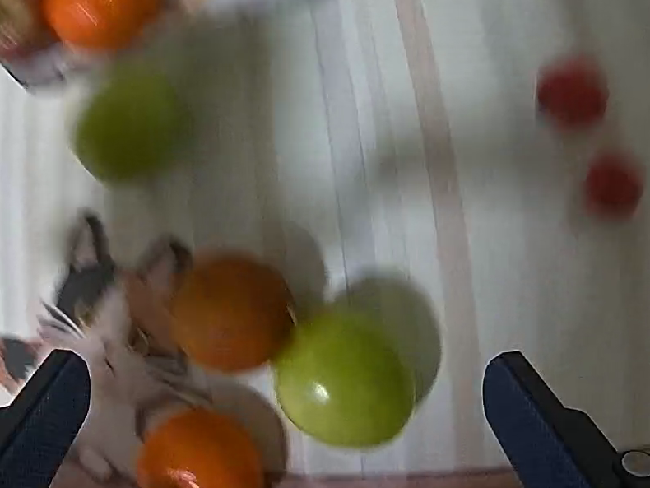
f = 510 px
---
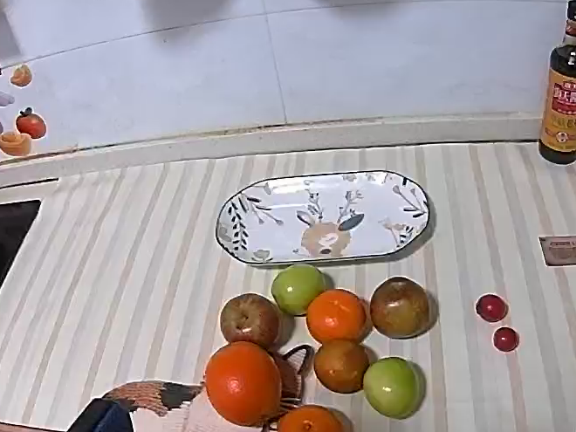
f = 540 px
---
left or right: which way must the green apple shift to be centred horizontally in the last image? Left.
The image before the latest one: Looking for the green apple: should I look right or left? Left.
